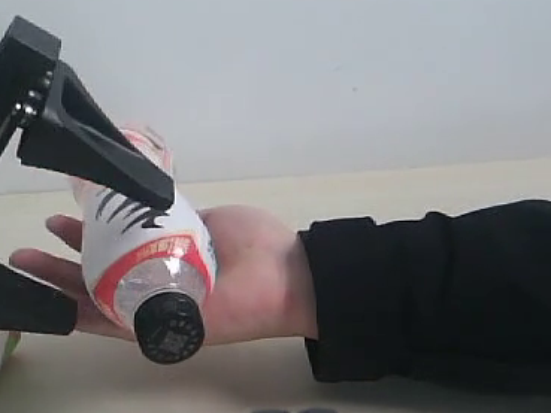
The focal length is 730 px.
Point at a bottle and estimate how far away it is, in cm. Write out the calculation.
Pixel: (147, 249)
Endpoints: (141, 204), (160, 363)
Apparent size = √((160 − 141)² + (363 − 204)²) = 160 px
Actual size ≈ 6.8 cm
Distance = focal length × actual size / apparent size = 730 × 6.8 / 160 = 31.0 cm
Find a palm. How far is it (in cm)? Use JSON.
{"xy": [250, 273], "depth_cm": 37.4}
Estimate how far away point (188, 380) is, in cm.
44.2
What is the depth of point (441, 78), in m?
0.66
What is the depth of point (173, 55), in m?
0.64
